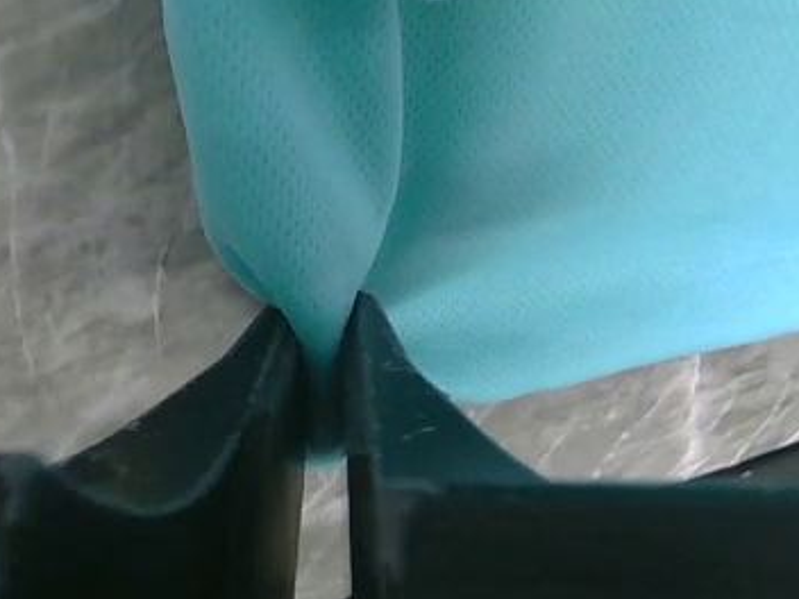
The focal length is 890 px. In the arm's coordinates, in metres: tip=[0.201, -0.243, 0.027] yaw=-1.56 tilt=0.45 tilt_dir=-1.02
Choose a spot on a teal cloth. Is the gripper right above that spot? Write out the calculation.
Teal cloth: pixel (632, 1)
Going straight down, the gripper lands at: (293, 242)
Error right in the image ≈ 0.055 m
Error up in the image ≈ 0.044 m
Image right, in the arm's axes = (cos(yaw), sin(yaw)) = (cos(-1.56), sin(-1.56)) = (0.011, -1.000)
Image up, in the arm's axes = (-sin(yaw), cos(yaw)) = (1.000, 0.011)
Move = error right × image right + error up × image up = 0.055 × (0.011, -1.000) + 0.044 × (1.000, 0.011) = (0.045, -0.055) m
Target = tip + move = (0.201, -0.243) + (0.045, -0.055) = (0.246, -0.298) m
Length of the move = √(0.045² + (-0.055)²) = 0.071 m
Lined up (within 0.02 m)? 0.071 ≥ 0.02, so no
